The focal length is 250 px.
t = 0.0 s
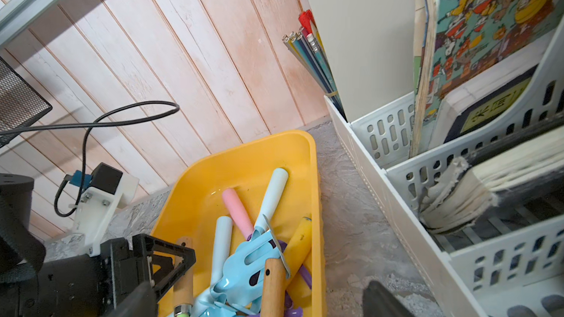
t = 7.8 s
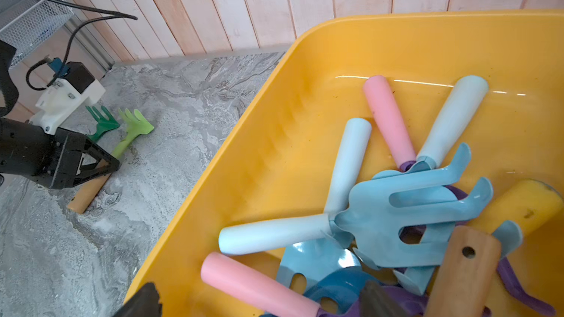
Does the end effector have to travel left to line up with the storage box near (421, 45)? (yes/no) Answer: no
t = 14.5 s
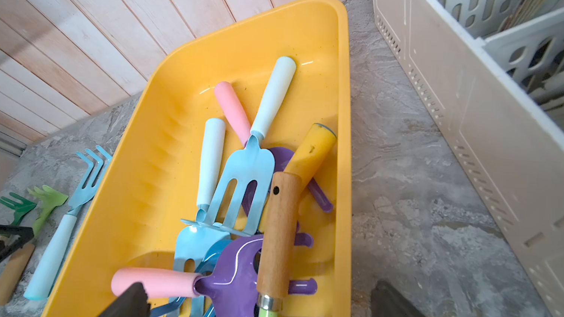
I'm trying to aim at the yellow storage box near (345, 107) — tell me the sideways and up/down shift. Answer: 5.5 centimeters right, 3.9 centimeters up
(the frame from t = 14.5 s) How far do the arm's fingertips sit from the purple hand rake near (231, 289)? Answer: 11.1 centimeters
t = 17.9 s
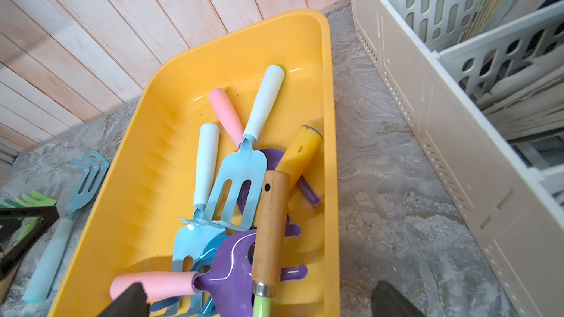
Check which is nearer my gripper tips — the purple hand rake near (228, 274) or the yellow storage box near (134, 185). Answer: the purple hand rake
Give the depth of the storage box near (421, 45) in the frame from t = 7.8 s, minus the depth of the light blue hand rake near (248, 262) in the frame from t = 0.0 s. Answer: -5.8 centimeters
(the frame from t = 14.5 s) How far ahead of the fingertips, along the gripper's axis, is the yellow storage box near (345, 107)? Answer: 10.1 centimeters
